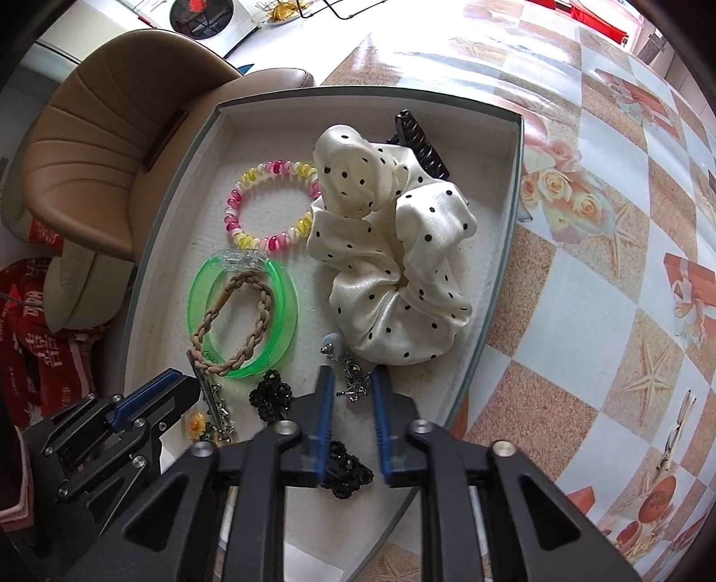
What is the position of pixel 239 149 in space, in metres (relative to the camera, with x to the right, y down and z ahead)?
(-0.086, -0.120, 0.175)

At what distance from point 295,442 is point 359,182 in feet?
0.298

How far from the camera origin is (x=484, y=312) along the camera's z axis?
93 mm

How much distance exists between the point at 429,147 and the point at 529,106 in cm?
10.0

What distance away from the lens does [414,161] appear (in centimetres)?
9.7

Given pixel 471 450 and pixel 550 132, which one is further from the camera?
pixel 550 132

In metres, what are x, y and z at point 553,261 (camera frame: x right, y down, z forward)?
(0.103, -0.022, 0.111)

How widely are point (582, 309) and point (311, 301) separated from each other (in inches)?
5.69

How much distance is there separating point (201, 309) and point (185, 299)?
32 mm

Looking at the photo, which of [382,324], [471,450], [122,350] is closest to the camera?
[471,450]

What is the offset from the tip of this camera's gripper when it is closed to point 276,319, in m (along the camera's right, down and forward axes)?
(-0.038, -0.029, 0.004)

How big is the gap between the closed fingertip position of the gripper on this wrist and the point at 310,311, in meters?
0.042

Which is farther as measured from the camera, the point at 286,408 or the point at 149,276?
the point at 149,276

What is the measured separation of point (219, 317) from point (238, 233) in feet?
0.178

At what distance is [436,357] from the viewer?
0.402ft

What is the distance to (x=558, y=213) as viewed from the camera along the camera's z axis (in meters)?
0.111

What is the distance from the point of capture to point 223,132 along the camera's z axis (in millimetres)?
169

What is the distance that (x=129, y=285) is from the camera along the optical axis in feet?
3.368

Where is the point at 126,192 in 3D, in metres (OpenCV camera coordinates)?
(-0.568, -0.287, 0.478)

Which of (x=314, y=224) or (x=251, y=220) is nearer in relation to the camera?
(x=314, y=224)

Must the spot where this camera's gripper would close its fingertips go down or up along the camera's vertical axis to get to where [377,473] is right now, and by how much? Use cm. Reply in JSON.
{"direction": "down", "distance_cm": 5.0}

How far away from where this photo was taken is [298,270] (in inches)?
5.79

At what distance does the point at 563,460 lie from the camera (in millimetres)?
96

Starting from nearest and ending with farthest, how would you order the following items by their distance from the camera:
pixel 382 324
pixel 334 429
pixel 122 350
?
pixel 382 324
pixel 334 429
pixel 122 350

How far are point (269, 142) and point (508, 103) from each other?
0.169m

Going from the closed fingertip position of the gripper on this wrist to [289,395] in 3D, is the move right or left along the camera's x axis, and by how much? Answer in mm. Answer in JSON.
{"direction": "left", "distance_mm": 33}

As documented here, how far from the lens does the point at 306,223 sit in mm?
141
